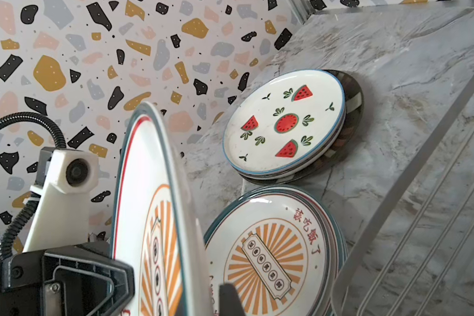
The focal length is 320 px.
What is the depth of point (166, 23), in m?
0.703
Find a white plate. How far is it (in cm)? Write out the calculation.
Pixel: (283, 124)
Edges: (227, 158), (342, 87)
Span in the image = √((342 − 227)² + (158 − 87)²) = 135 px
Physical span ≈ 20.2 cm
Depth = focal length × physical span / span in the image = 320 × 20.2 / 135 = 47.9 cm
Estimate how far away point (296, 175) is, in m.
0.427
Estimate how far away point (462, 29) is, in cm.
44.5
